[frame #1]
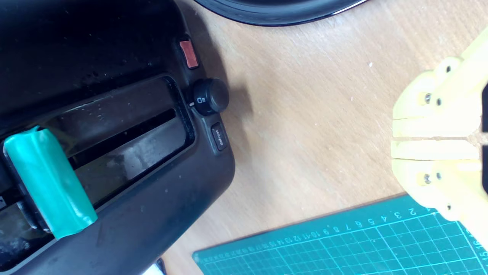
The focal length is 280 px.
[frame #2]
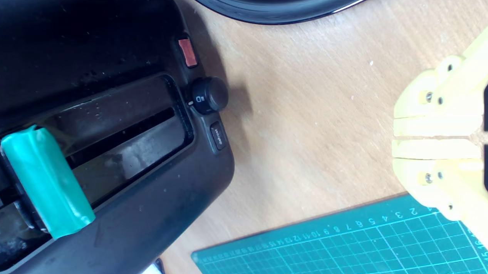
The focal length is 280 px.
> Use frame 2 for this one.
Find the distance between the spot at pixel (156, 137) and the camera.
8.9 inches
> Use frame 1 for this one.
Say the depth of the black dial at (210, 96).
10.3 inches
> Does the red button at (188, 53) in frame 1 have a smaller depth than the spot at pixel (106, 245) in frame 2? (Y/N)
N
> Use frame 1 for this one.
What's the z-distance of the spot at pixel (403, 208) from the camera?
10.6 inches
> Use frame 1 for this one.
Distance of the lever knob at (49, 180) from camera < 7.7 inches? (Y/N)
Y
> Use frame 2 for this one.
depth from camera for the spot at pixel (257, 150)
13.3 inches
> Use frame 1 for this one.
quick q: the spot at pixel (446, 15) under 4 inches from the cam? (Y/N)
N
